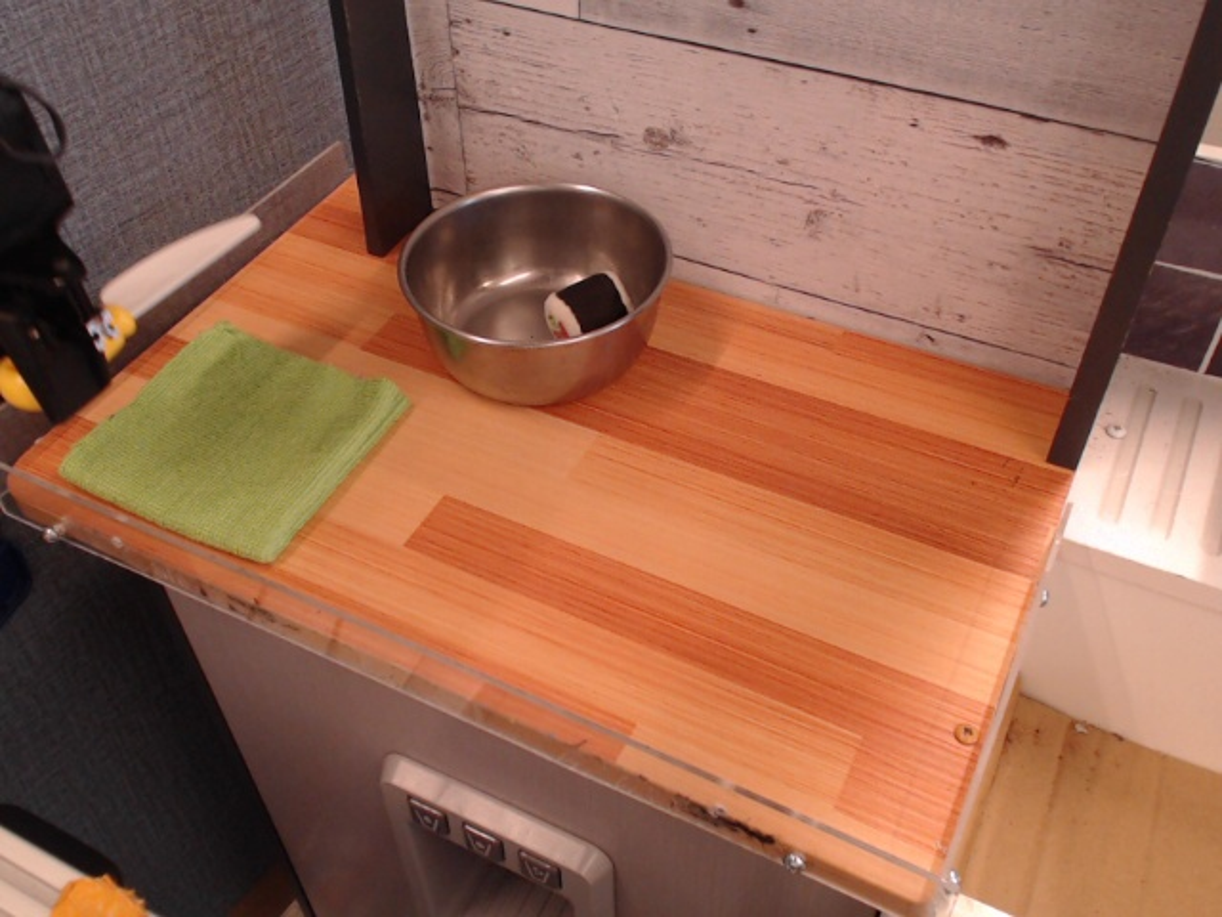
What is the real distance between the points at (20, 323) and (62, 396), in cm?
3.4
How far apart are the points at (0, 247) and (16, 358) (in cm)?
3.7
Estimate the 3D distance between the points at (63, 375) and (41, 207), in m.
0.058
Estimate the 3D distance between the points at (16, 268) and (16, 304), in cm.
1.6
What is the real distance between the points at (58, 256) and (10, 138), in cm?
4.2
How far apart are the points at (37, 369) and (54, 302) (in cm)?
2.4
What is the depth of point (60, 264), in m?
0.370
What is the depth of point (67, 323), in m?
0.380
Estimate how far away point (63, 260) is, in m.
0.372
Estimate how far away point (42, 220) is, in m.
0.392
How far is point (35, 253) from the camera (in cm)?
37.7
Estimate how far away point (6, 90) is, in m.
0.370
